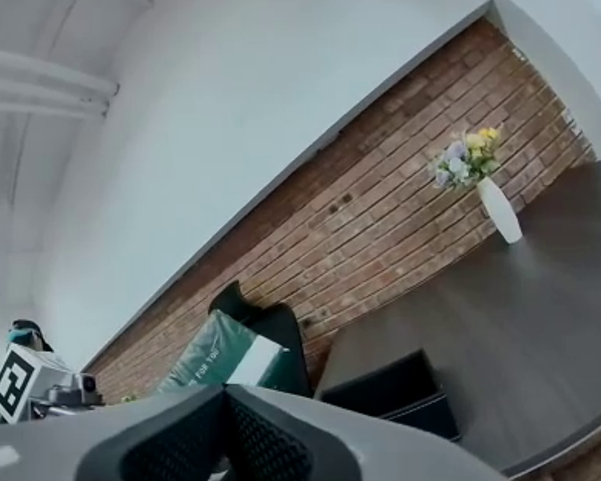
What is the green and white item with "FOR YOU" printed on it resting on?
It is resting on a black chair.
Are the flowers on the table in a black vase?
No, the vase holding the flowers is white.
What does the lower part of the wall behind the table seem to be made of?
Reddish-brown bricks
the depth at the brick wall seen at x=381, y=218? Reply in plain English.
The camera is 0.94m from the brick wall seen at x=381, y=218.
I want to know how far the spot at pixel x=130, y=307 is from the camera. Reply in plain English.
The camera is 1.23m from the spot at pixel x=130, y=307.
